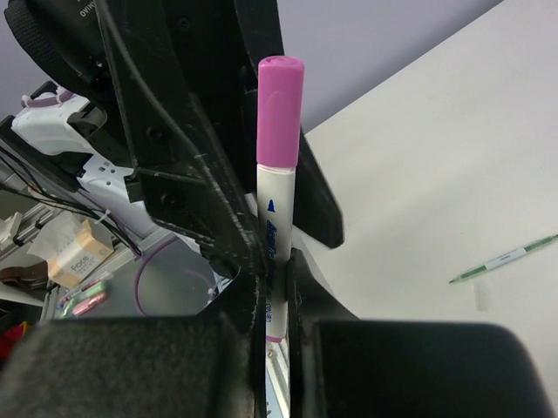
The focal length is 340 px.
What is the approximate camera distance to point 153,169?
0.150m

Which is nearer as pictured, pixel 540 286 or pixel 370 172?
pixel 540 286

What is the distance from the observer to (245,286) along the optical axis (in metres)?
0.100

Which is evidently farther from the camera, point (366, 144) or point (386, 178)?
point (366, 144)

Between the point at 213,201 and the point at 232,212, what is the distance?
0.015 metres

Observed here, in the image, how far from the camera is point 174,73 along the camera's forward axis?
0.125m

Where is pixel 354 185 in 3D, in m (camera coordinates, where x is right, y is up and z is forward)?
(0.126, 0.047, 0.599)

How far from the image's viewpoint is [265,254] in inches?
4.58

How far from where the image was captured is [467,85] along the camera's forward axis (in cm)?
61.6

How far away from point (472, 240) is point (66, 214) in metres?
0.826

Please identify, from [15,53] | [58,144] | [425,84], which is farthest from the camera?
[425,84]

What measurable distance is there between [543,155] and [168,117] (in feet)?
1.762

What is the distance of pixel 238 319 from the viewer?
76 millimetres

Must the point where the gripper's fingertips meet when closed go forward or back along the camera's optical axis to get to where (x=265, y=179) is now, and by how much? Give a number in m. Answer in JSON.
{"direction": "back", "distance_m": 0.040}

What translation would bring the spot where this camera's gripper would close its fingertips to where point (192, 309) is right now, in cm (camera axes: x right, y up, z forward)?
(-15.7, -15.1, 45.0)

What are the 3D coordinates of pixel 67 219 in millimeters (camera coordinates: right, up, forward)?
(-503, -17, 791)

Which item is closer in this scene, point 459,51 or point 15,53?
point 15,53

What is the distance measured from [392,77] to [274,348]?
1.973ft

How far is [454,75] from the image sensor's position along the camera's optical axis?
2.130 feet

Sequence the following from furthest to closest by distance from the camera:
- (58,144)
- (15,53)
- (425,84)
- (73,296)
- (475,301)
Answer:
(73,296), (425,84), (15,53), (475,301), (58,144)

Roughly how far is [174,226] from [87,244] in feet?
2.478

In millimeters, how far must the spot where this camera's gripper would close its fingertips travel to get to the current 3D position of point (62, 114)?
292

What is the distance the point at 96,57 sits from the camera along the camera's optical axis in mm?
200

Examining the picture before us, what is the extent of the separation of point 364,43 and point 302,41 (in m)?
0.140

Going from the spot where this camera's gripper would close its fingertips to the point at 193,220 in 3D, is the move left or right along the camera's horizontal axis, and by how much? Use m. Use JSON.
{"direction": "left", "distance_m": 0.036}

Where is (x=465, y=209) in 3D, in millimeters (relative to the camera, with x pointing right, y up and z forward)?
(257, 5, 478)

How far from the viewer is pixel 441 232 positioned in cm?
47.4
